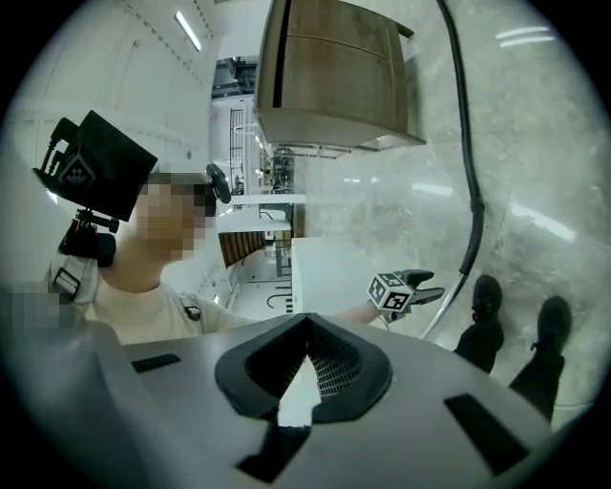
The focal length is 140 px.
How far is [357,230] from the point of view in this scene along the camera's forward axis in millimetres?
1216

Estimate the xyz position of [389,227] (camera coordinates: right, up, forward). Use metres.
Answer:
(0.511, 0.101, 0.822)

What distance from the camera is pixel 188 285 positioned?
2614 millimetres

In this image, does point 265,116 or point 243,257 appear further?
point 243,257

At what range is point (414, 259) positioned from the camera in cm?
62.7

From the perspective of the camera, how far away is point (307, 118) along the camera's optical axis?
1.403 feet

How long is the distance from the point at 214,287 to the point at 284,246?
7.993 ft

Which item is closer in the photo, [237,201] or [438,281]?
[438,281]

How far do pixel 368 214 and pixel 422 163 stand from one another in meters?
0.533

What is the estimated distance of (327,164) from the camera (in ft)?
6.249

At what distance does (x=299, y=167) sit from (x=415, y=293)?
391.6 centimetres

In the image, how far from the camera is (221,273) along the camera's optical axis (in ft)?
13.779

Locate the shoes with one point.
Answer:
(485,308)

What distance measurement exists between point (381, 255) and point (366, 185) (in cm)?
54.9

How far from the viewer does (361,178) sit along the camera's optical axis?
109.3 centimetres

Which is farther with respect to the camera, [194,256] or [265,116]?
[194,256]

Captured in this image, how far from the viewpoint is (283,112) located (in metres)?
0.377

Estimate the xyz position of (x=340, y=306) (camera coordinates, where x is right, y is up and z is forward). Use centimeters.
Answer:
(17.4, -32.0, 70.2)
